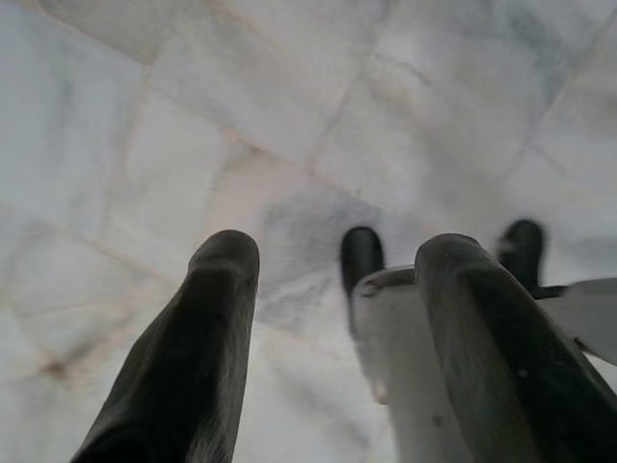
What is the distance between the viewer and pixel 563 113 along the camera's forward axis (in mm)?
612

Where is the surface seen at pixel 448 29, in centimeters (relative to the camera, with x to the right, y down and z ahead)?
(20.1, -29.8, 58.3)

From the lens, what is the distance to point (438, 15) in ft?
1.902

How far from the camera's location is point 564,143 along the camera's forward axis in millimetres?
618

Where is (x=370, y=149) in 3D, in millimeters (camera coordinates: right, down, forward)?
(88, -125, 602)

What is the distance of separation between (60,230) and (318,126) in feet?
1.389

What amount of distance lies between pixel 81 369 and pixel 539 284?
0.744 meters

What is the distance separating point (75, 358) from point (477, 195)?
0.687m

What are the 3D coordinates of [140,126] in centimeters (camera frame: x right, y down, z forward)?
(-25.7, -15.5, 58.6)

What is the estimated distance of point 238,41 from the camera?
577 millimetres

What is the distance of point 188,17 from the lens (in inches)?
22.44

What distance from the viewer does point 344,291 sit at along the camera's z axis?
2.055 feet

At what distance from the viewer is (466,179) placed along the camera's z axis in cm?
61.9

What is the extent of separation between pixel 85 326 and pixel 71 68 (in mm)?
389

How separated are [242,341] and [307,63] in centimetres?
57.1

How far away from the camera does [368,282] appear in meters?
0.303

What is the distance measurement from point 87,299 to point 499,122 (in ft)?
2.287

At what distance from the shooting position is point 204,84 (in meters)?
0.582
